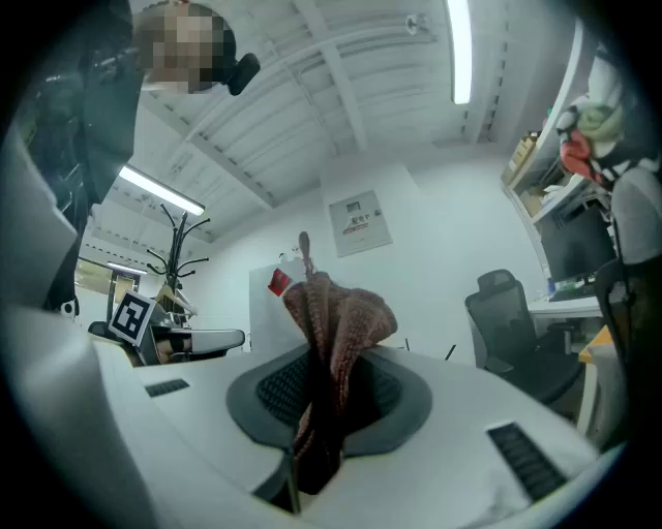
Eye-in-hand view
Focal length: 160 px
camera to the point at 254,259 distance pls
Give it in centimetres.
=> about 196.3 cm
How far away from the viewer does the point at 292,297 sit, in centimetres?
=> about 9.7 cm
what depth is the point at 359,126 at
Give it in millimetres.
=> about 1243 mm
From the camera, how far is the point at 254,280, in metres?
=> about 1.064 m
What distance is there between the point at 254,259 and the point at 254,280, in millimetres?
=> about 1027 mm
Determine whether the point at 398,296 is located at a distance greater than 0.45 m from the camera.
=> yes
